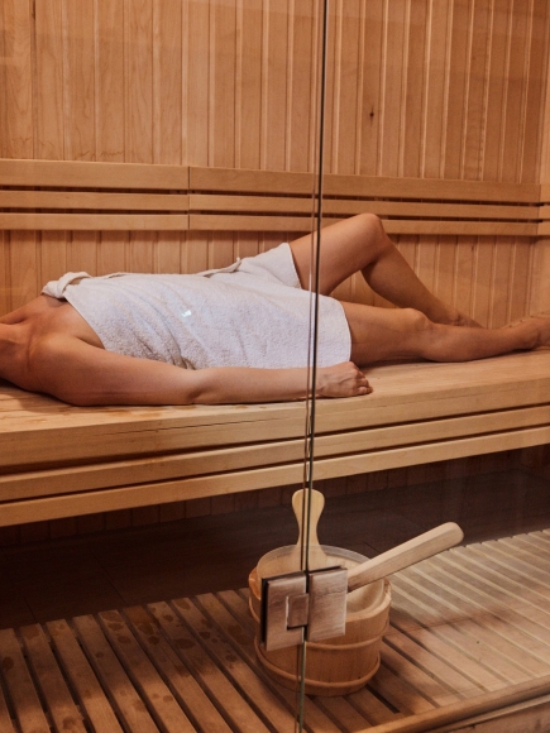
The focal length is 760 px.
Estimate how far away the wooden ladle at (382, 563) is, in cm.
115.2
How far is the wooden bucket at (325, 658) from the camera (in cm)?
113.3
